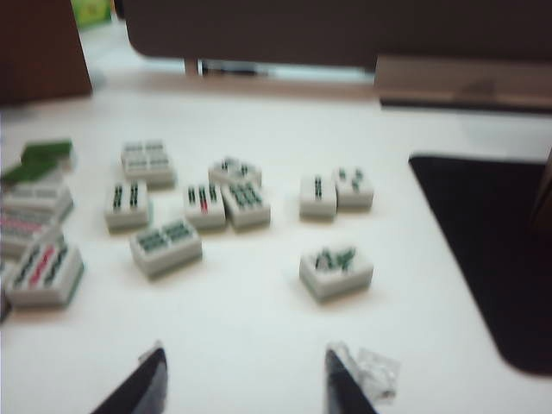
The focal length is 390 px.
Say how much deeper pixel (231,127) sits than pixel (397,301). Give it in cm.
approximately 24.1 cm

Using depth, how far is pixel (338,288) from the loose tiles at (197,212), in cm?
approximately 12.8 cm

Along the camera's viewing axis, how much farther is the loose tiles at (197,212) than pixel (89,290), in cm?
approximately 4.6 cm

How far into the scene is pixel (119,358), counting from the camera, in cm?
approximately 22.9 cm

Which of pixel (252,131) and pixel (433,394) is at the front, depth-wise?
pixel (433,394)

